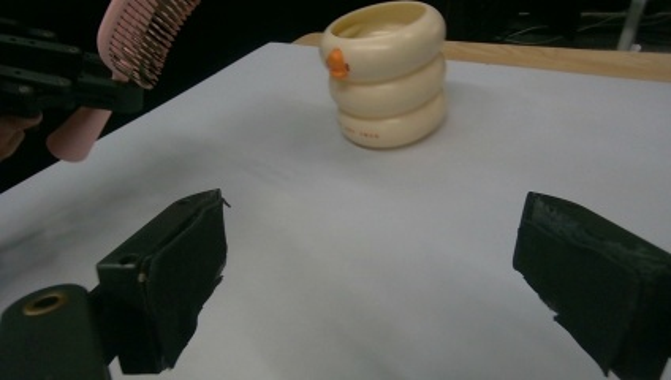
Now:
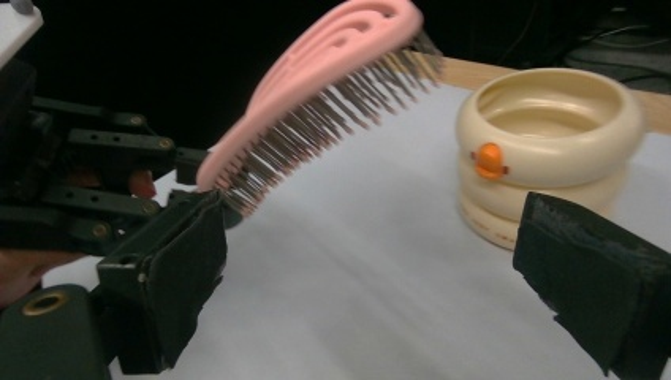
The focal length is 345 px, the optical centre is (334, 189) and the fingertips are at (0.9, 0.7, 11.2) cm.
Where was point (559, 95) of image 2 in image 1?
[397, 23]
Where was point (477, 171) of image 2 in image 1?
[332, 75]
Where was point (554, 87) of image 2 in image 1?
[394, 20]
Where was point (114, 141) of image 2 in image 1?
[30, 44]
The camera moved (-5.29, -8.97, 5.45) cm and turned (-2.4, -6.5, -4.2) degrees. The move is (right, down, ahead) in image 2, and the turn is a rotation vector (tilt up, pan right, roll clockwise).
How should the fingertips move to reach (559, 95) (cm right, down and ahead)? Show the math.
Same point in image 1: (397, 23)
Lens distortion: small
Corrected for the turn = (397, 23) rotated by (2.4, 6.5, 4.2) degrees = (454, 6)
Disparity in x = 454 - 559 = -105 px
Pixels from centre = 454 - 334 = 120 px
Depth = (focal length * move right - pixels from centre * move ahead) / disparity = (345 * (-5.29) - 120 * 5.45) / (-105) = (-1825.05 - 654) / (-105) = -2479.05 / (-105) = 23.6 cm
Right of the camera = (x - centre x) * depth / focal length = (559 - 334) * 23.6 / 345 = 15.4 cm
Down from the camera = (y - centre y) * depth / focal length = (95 - 189) * 23.6 / 345 = -6.4 cm
From the fingertips = (right, down, depth) - fingertips = (15.4, -6.4, 23.6) - (0.9, 0.7, 11.2) = (14.5, -7.1, 12.4) cm
Between the fingers? no
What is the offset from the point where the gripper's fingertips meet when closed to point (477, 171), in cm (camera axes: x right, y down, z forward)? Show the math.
Same point in image 1: (332, 75)
Lens distortion: small
Corrected for the turn = (332, 75) rotated by (2.4, 6.5, 4.2) degrees = (381, 59)
Disparity in y = 59 - 171 = -112 px
Pixels from centre = 59 - 189 = -130 px
Depth = (focal length * move down - pixels from centre * move ahead) / disparity = (345 * (-8.97) - (-130) * 5.45) / (-112) = (-3094.65 - (-708.5)) / (-112) = -2386.15 / (-112) = 21.3 cm
Right of the camera = (x - centre x) * depth / focal length = (477 - 334) * 21.3 / 345 = 8.8 cm
Down from the camera = (y - centre y) * depth / focal length = (171 - 189) * 21.3 / 345 = -1.1 cm
From the fingertips = (right, down, depth) - fingertips = (8.8, -1.1, 21.3) - (0.9, 0.7, 11.2) = (7.9, -1.8, 10.1) cm
Between the fingers? no
